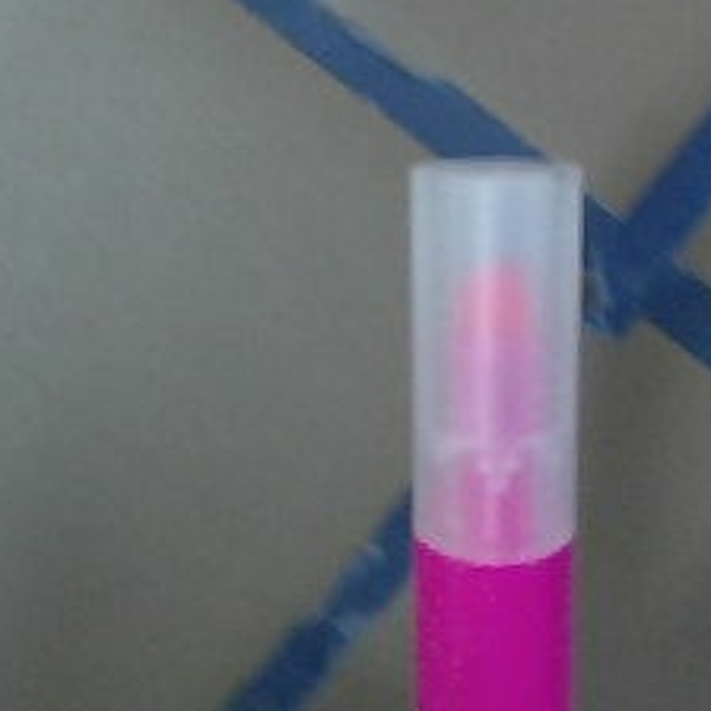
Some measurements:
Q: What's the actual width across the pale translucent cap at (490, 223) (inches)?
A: 0.6
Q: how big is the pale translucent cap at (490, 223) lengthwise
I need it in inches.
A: 1.5
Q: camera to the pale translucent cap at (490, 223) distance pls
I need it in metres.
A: 0.134
